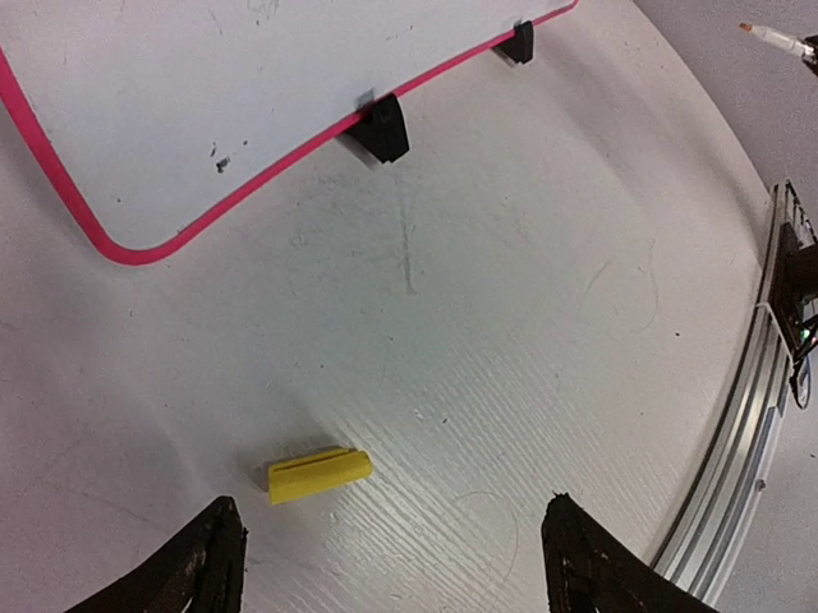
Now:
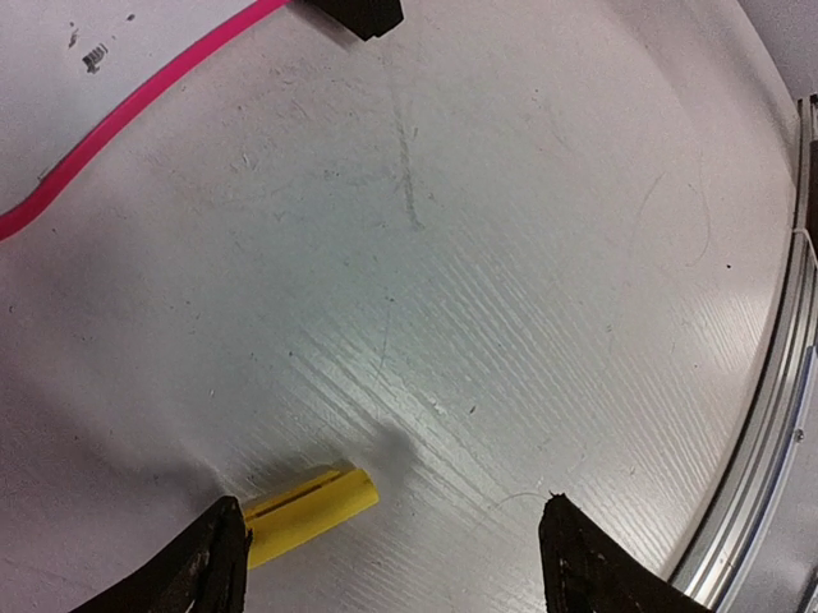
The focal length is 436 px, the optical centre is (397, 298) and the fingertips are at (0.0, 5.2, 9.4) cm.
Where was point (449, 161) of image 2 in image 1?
[436, 248]
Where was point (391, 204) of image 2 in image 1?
[395, 276]
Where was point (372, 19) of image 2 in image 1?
[388, 148]
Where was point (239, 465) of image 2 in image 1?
[275, 435]
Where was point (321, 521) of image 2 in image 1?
[329, 481]
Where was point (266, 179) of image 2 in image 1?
[313, 252]
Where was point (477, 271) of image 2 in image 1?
[452, 325]
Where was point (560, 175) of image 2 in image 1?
[520, 260]
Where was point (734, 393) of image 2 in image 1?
[685, 443]
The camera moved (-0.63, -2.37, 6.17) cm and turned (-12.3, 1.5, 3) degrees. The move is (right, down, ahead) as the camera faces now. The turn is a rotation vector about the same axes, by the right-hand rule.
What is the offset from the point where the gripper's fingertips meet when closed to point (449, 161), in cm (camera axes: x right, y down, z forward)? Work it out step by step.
In image 1: (436, 248)
Lens distortion: too large to triangulate
Estimated depth ≈ 13.9 cm
Right of the camera = (x - centre x) × depth / focal length = (449 - 397) × 13.9 / 436 = 1.7 cm
Down from the camera = (y - centre y) × depth / focal length = (161 - 298) × 13.9 / 436 = -4.4 cm
Offset = (right, down, depth) - fingertips = (1.7, -4.4, 13.9) - (0.0, 5.2, 9.4) = (1.7, -9.6, 4.5) cm
Between the fingers? no
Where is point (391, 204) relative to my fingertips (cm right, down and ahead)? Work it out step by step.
In image 1: (395, 276)
Lens distortion: small
With the camera's turn undone = (395, 276) rotated by (12.3, -1.5, -3) degrees = (380, 180)
Shift in y = 180 - 204 = -24 px
Pixels from centre = 180 - 298 = -118 px
Depth = (focal length × move down - pixels from centre × move ahead) / shift = (436 × (-2.37) - (-118) × 6.17) / (-24) = (-1033.32 - (-728.06)) / (-24) = -305.26 / (-24) = 12.7 cm
Right of the camera = (x - centre x) × depth / focal length = (391 - 397) × 12.7 / 436 = -0.2 cm
Down from the camera = (y - centre y) × depth / focal length = (204 - 298) × 12.7 / 436 = -2.7 cm
Offset = (right, down, depth) - fingertips = (-0.2, -2.7, 12.7) - (0.0, 5.2, 9.4) = (-0.2, -7.9, 3.3) cm
Between the fingers? no
